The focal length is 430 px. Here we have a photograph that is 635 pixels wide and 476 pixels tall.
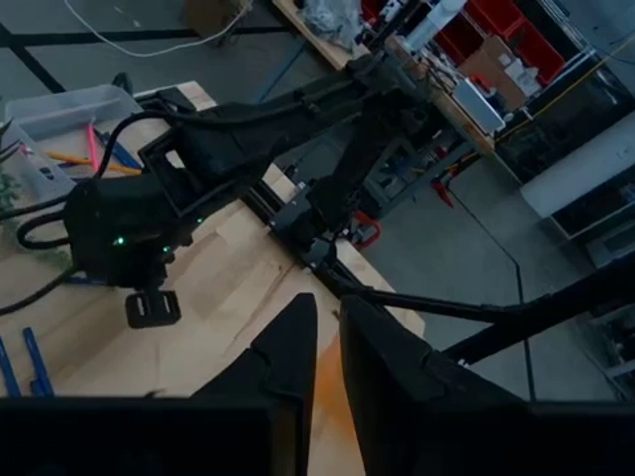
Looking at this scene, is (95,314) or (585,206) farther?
(585,206)

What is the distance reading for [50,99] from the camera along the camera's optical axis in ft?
1.742

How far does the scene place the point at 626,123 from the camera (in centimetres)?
535.5

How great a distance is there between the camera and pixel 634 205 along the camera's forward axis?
5.689 m

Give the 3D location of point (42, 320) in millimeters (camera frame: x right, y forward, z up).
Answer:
(-295, 439, -89)

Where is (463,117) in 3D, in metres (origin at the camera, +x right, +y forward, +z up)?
(0.725, 2.181, 0.603)

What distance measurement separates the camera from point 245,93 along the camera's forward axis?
3.060 metres

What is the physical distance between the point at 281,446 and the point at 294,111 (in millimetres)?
399

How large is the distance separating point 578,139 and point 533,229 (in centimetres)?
127.5

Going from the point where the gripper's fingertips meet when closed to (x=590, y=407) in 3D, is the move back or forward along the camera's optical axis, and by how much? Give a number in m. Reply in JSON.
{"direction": "back", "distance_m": 0.073}

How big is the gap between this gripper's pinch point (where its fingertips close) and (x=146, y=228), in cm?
29.9

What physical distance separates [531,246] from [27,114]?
6028 mm

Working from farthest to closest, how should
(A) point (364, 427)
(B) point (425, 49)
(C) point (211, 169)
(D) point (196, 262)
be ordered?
(B) point (425, 49) → (D) point (196, 262) → (C) point (211, 169) → (A) point (364, 427)

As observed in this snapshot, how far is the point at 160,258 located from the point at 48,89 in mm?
1840

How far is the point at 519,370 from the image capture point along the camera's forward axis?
3391 mm

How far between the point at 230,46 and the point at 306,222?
301.1cm

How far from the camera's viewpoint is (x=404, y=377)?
0.065 m

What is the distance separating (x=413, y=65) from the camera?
2.146 meters

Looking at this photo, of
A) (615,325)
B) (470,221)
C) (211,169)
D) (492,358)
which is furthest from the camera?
(615,325)

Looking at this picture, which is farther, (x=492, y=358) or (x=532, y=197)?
(x=532, y=197)

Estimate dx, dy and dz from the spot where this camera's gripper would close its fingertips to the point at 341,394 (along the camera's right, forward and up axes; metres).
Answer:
(0.035, 0.577, -0.231)

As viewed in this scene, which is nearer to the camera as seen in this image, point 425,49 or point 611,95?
point 425,49

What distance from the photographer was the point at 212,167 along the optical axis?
36.0 centimetres

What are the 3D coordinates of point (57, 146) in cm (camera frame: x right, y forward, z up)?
(-36.4, 57.7, 12.9)

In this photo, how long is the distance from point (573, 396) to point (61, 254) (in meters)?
4.368

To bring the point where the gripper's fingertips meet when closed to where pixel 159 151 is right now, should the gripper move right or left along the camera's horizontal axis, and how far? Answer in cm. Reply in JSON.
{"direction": "left", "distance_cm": 14.6}

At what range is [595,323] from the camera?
5.560 meters
